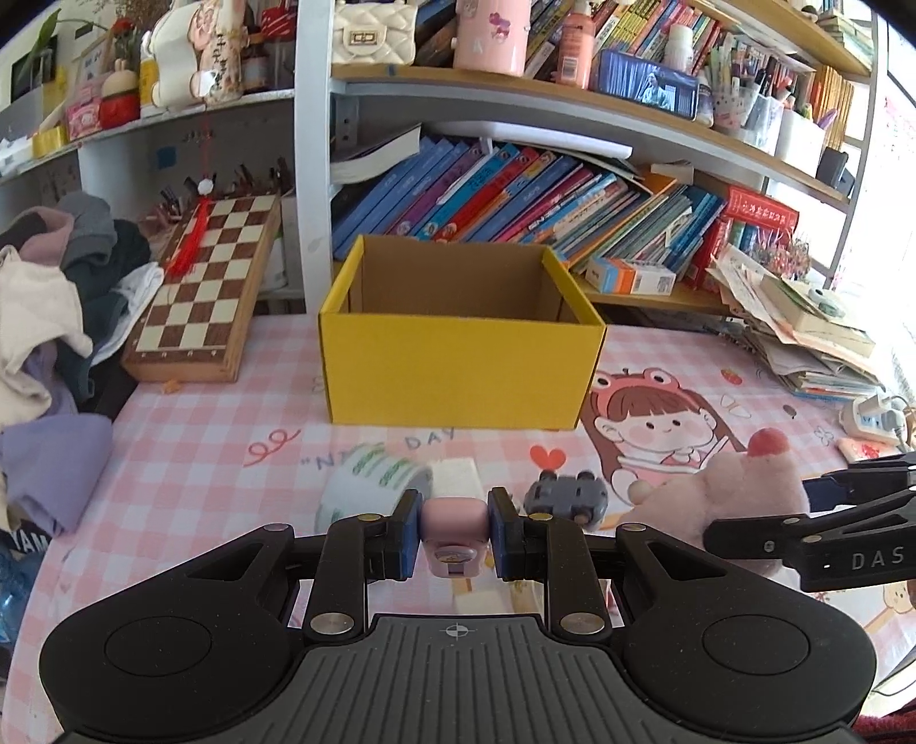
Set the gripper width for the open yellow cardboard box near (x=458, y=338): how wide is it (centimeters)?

24.1 centimeters

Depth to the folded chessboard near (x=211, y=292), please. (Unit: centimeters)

42.5 centimeters

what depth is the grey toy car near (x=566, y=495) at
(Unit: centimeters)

29.8 centimeters

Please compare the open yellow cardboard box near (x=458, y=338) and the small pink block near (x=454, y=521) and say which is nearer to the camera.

The small pink block

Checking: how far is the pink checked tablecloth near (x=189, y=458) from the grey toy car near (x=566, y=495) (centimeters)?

33.2 centimeters

